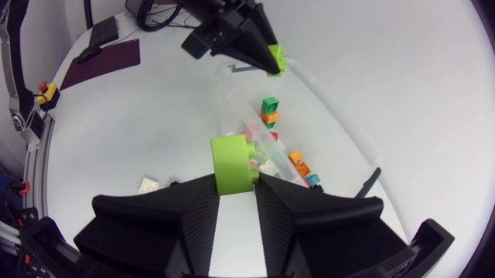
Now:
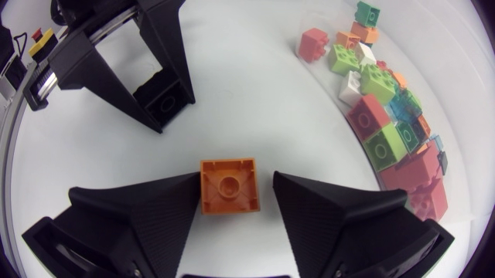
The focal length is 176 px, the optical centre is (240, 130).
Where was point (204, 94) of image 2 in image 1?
[177, 165]
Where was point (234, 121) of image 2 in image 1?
[190, 177]
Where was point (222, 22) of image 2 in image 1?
[184, 114]
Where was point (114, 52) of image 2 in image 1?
[123, 131]
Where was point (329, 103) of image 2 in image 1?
hidden
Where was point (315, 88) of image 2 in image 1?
hidden
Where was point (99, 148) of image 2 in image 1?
[132, 189]
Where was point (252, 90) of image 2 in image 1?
[198, 162]
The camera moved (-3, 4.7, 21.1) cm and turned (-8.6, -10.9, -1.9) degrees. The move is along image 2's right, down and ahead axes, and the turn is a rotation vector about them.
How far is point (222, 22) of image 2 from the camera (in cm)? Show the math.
Match in image 1: (184, 114)
Lens distortion: too large to triangulate
Estimated depth ≈ 21.4 cm
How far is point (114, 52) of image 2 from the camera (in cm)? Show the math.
Match in image 1: (123, 131)
Lens distortion: too large to triangulate
Estimated depth ≈ 17.9 cm
